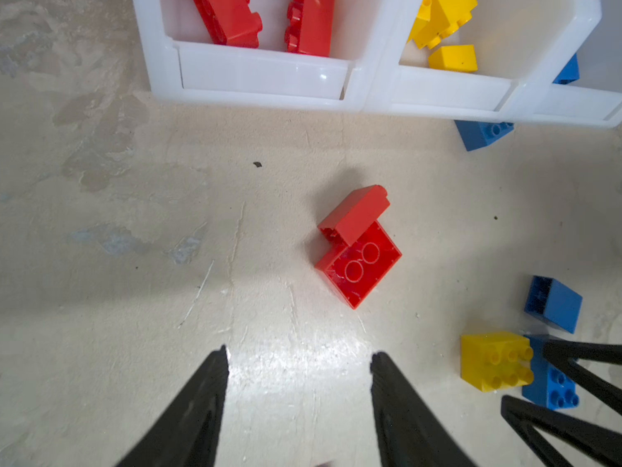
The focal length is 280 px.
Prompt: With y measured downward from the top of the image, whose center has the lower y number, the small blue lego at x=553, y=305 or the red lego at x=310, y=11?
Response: The red lego

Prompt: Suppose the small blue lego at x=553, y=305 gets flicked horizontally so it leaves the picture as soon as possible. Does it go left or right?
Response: Right

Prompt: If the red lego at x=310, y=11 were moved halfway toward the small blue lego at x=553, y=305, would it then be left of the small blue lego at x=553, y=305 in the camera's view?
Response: Yes

